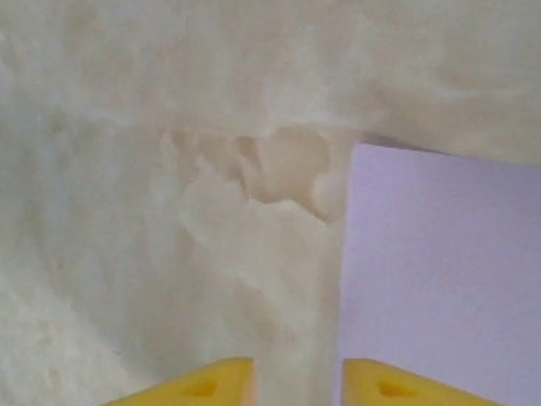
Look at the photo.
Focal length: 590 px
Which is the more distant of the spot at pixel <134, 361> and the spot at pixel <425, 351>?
Looking at the spot at pixel <134, 361> and the spot at pixel <425, 351>, the one further back is the spot at pixel <134, 361>.

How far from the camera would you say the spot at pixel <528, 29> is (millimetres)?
By my estimate, the spot at pixel <528, 29> is 129mm from the camera.

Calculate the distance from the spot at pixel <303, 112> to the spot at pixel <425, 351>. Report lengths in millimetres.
The distance from the spot at pixel <303, 112> to the spot at pixel <425, 351> is 77mm.

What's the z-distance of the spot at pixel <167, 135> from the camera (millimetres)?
From the lens, the spot at pixel <167, 135> is about 226mm away.

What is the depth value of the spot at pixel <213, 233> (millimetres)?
The camera sees the spot at pixel <213, 233> at a depth of 212mm.

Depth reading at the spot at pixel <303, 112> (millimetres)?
The z-distance from the camera to the spot at pixel <303, 112> is 178mm.

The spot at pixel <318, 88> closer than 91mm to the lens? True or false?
false

